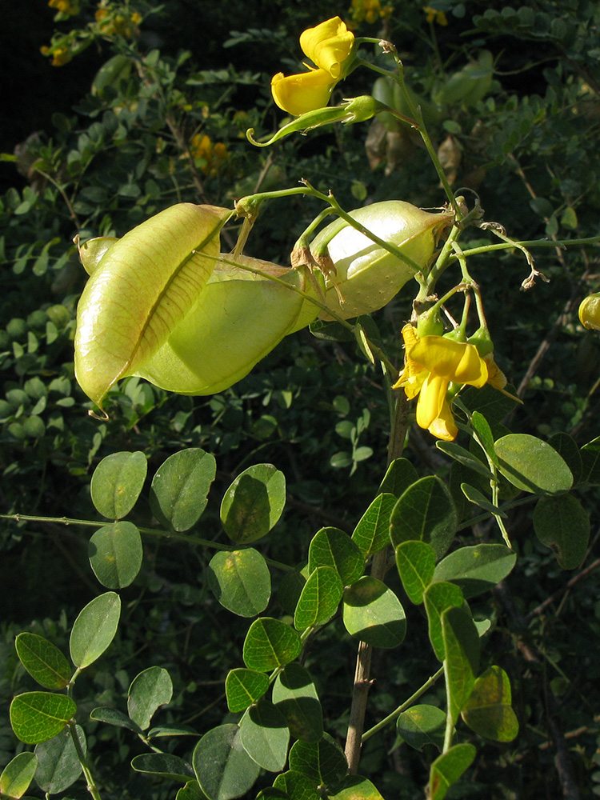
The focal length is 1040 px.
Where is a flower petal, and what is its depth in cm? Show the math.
Position in the image: (450, 360)
Edges: (414, 346), (486, 374)
Span in the image = √((486 − 414)² + (374 − 346)²) = 77 px
True span ≈ 1.9 cm
Depth = focal length × true span / span in the image = 1040 × 1.9 / 77 = 25.7 cm
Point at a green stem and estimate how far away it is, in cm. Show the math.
Position in the image: (448, 714)
Edges: (446, 659), (446, 752)
Span in the image = 752 − 659 = 93 px
True span ≈ 2.0 cm
Depth = focal length × true span / span in the image = 1040 × 2.0 / 93 = 22.4 cm
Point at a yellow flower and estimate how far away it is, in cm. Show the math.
Position in the image: (438, 377)
Edges: (438, 336), (438, 438)
Span in the image = 438 − 336 = 102 px
True span ≈ 2.5 cm
Depth = focal length × true span / span in the image = 1040 × 2.5 / 102 = 25.5 cm
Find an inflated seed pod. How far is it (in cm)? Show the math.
Position in the image: (143, 293)
Edges: (79, 384), (204, 206)
Span in the image = √((204 − 79)² + (384 − 206)²) = 218 px
True span ≈ 5.6 cm
Depth = focal length × true span / span in the image = 1040 × 5.6 / 218 = 26.7 cm
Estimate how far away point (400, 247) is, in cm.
29.4
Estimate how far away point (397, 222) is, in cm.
29.9
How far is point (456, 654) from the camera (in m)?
0.217
